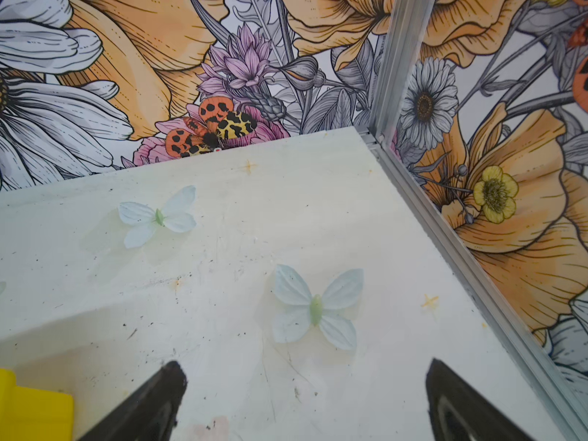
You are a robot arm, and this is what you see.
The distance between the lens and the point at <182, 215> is 13.5 in.
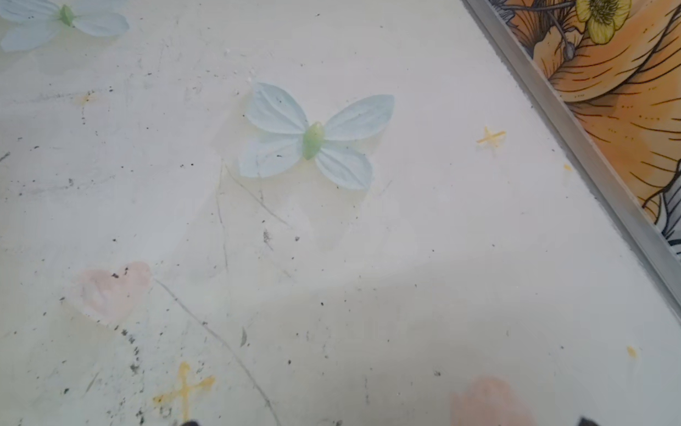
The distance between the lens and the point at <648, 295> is 7.1 in.
